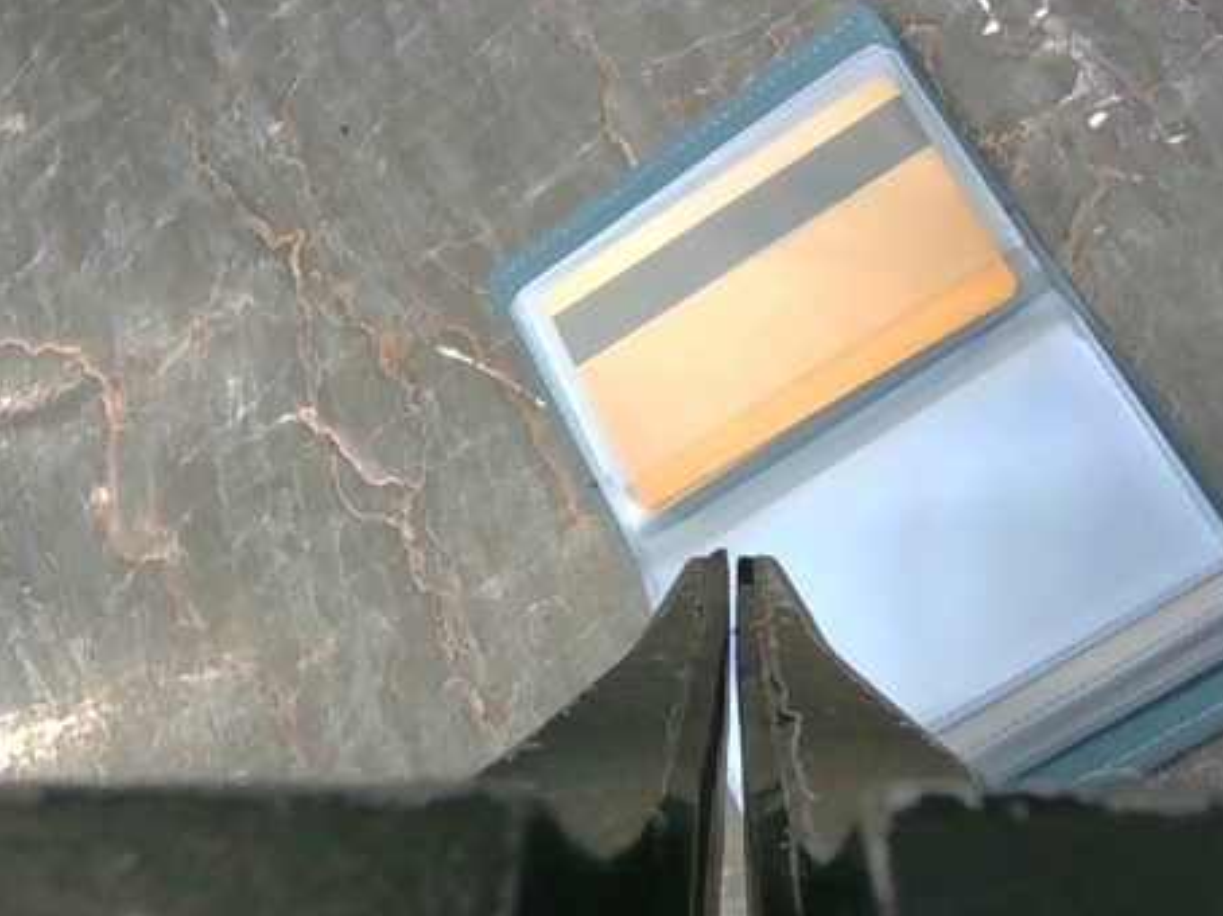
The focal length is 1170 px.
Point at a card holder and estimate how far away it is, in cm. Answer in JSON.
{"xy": [954, 513], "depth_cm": 20.8}
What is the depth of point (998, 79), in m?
0.238
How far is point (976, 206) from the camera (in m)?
0.221
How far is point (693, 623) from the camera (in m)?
0.115
